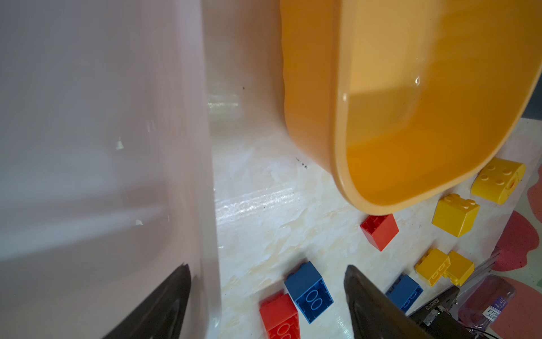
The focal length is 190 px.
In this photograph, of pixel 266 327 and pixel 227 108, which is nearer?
pixel 227 108

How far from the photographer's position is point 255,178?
0.436ft

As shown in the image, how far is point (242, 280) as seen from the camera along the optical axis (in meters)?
0.16

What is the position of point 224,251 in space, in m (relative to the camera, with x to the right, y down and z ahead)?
(-0.033, 0.061, 0.145)

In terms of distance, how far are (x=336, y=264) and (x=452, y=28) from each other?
8.70 inches

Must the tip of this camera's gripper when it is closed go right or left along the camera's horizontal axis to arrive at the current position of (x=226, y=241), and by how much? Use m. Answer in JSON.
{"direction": "left", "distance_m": 0.030}

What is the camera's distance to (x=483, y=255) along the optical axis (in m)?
0.46

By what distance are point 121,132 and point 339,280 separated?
0.837 ft

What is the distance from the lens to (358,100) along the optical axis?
148mm

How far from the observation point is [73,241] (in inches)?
4.00

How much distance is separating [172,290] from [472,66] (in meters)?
0.22

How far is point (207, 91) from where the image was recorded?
0.333 ft

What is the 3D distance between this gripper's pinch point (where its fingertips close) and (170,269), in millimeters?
74

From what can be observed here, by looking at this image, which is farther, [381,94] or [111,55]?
[381,94]

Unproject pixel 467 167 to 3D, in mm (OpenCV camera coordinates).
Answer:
(135, 1, 128)

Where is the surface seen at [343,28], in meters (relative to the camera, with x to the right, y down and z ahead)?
(0.023, -0.039, 0.057)

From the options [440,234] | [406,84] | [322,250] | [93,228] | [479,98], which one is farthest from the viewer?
[440,234]

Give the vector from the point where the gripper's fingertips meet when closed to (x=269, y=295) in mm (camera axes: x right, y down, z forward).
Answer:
(3, 67, 91)

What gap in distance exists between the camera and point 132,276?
0.394 ft

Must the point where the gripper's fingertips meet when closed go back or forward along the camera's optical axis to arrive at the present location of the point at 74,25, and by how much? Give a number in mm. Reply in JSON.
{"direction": "back", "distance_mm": 17}

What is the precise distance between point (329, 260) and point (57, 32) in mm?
250

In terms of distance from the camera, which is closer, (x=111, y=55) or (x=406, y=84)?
(x=111, y=55)

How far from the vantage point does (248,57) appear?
0.10 metres

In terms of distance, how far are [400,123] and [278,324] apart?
20.4 cm

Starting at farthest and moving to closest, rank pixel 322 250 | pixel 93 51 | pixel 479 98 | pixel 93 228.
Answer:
pixel 322 250, pixel 479 98, pixel 93 228, pixel 93 51

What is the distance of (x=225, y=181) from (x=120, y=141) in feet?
0.19

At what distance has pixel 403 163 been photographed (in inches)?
5.44
